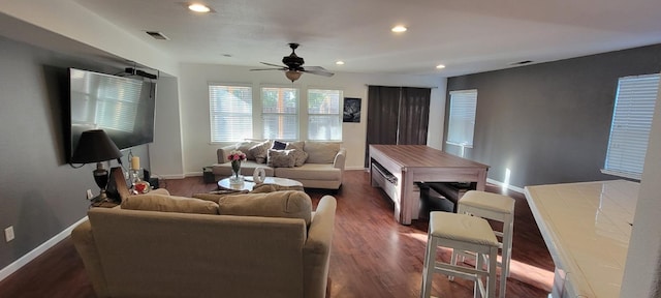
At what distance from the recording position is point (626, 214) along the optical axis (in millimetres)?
1538

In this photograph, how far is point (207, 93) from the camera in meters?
5.74

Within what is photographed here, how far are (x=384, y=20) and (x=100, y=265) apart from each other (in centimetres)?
289

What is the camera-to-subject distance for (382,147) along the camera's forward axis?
16.8 feet

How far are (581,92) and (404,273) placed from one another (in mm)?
3830

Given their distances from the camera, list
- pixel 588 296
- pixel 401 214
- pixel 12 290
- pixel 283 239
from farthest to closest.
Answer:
pixel 401 214, pixel 12 290, pixel 283 239, pixel 588 296

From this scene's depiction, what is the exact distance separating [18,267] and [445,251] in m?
3.88

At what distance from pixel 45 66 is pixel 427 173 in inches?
161

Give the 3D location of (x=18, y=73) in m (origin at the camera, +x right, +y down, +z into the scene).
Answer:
(-2.66, -0.64, 2.45)

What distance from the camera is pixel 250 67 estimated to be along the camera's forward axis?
19.1 ft

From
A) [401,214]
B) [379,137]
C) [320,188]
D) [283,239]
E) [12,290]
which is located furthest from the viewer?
[379,137]

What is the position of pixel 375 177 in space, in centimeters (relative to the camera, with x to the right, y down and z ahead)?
(81, 51, 519)

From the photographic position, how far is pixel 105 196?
260 centimetres

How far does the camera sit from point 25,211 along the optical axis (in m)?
2.53

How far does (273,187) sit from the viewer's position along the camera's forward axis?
2.12 metres

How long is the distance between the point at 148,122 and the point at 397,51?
3940mm

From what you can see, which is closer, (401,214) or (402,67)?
(401,214)

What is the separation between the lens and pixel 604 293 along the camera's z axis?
866mm

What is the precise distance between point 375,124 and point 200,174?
12.9 feet

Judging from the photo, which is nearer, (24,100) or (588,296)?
(588,296)

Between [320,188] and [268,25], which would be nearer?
[268,25]

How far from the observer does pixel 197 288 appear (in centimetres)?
189

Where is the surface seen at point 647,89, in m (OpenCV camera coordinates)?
(3.76, -0.71, 3.42)
